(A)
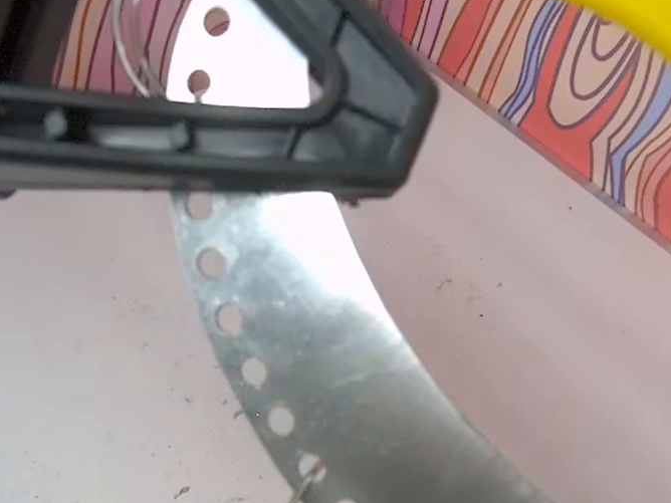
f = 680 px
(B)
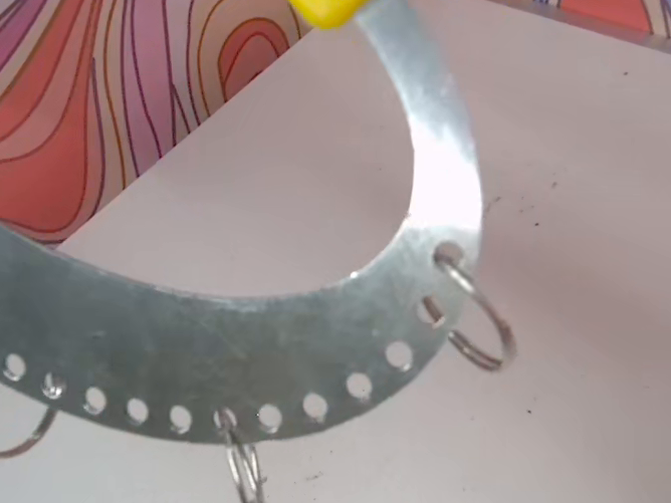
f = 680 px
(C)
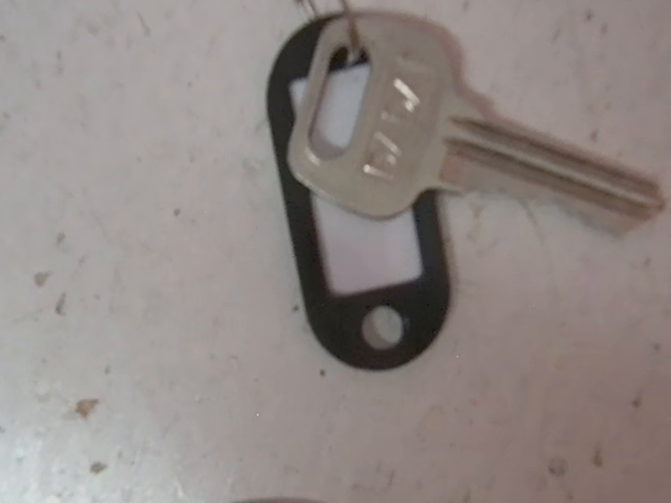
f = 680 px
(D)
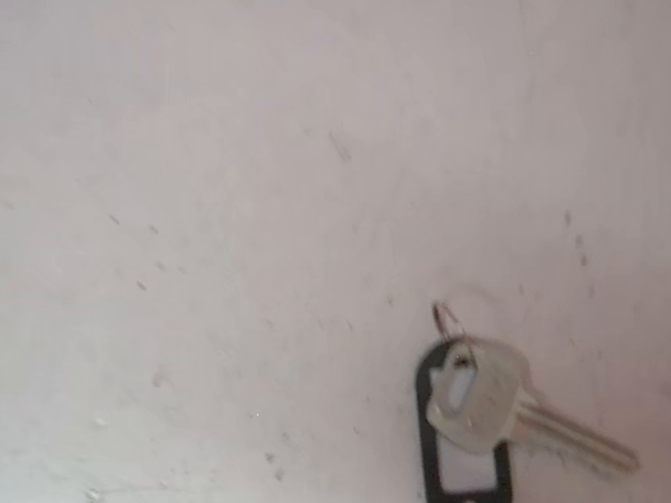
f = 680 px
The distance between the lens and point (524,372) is 0.17 m.
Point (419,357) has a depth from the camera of 0.18 m.
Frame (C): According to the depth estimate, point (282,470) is 0.10 m from the camera.
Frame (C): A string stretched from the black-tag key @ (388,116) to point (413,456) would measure 0.05 m.
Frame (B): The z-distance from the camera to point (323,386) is 0.11 m.
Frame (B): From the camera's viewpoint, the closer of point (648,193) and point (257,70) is point (648,193).
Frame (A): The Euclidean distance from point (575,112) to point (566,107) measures 0.01 m.
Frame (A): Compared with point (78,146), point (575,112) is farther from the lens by 0.62 m.
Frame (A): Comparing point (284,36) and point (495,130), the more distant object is point (495,130).
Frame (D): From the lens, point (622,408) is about 0.17 m away.
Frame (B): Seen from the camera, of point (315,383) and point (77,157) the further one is point (77,157).
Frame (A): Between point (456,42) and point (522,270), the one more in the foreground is point (522,270).
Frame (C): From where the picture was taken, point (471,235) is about 0.10 m away.
